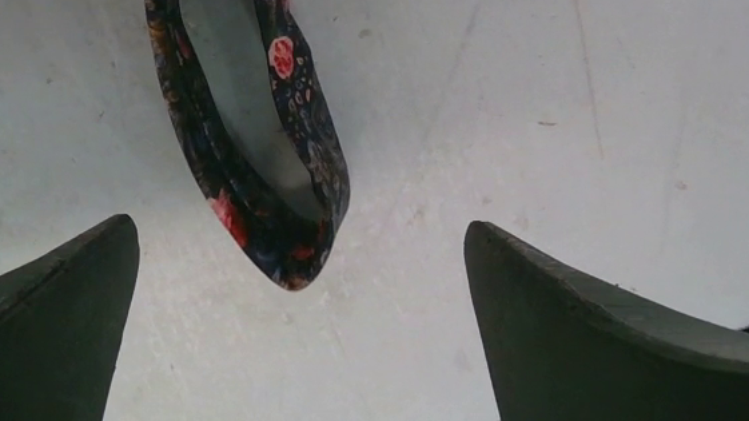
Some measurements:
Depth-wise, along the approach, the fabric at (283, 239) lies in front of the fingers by 2 cm.
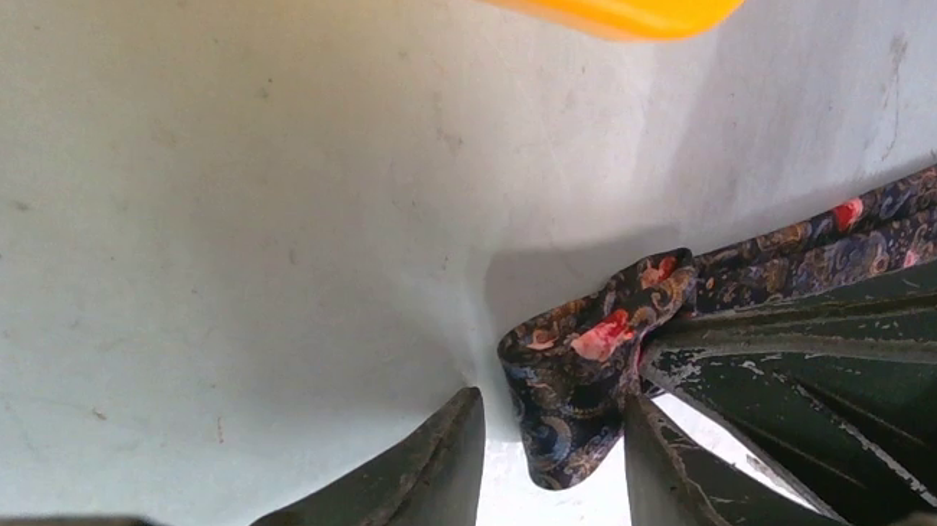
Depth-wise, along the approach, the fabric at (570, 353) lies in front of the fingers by 1 cm.
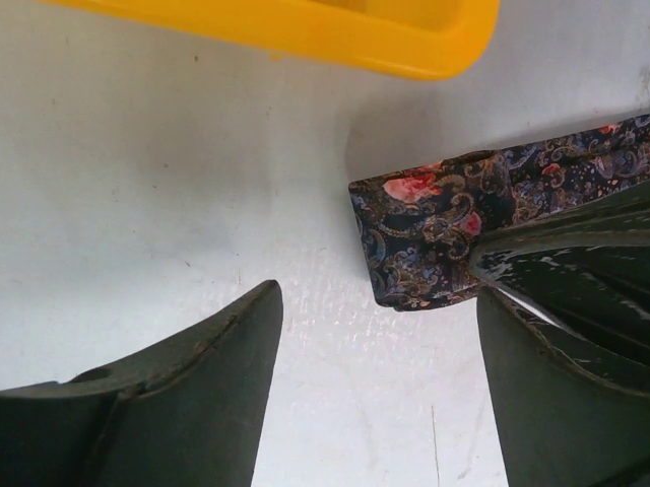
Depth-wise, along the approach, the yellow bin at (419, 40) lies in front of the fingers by 3 cm.
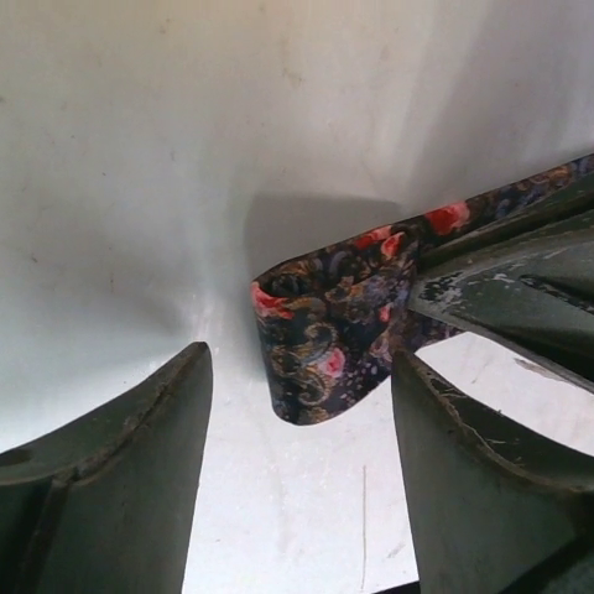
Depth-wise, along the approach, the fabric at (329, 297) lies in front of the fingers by 2 cm.
